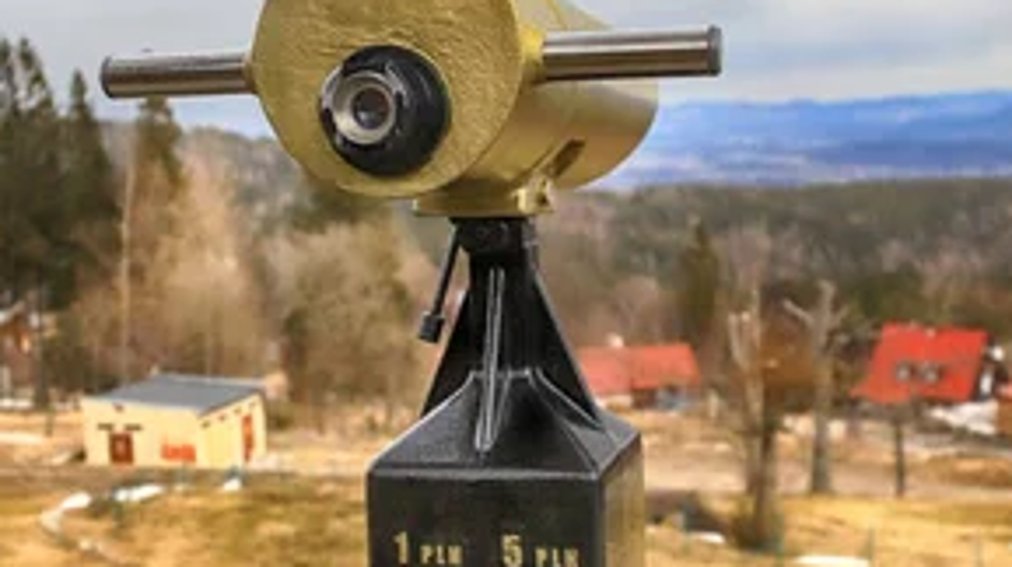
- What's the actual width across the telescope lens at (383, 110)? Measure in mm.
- 71 millimeters
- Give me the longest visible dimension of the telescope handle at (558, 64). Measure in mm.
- 348 millimeters
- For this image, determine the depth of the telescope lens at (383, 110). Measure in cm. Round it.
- 93 centimeters
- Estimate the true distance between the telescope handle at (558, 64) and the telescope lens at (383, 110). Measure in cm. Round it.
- 10 centimeters
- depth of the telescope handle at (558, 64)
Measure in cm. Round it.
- 95 centimeters
